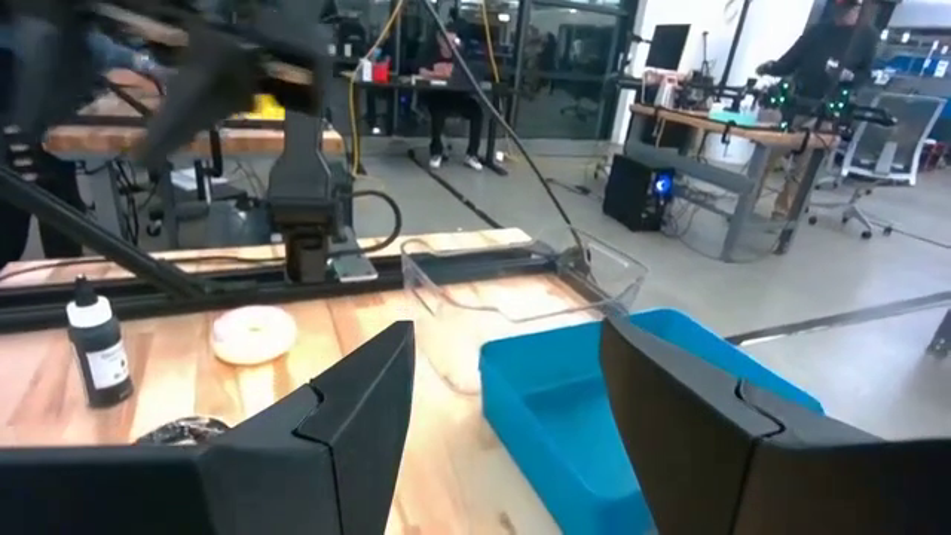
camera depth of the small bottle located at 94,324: 0.387 m
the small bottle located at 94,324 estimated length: 0.113 m
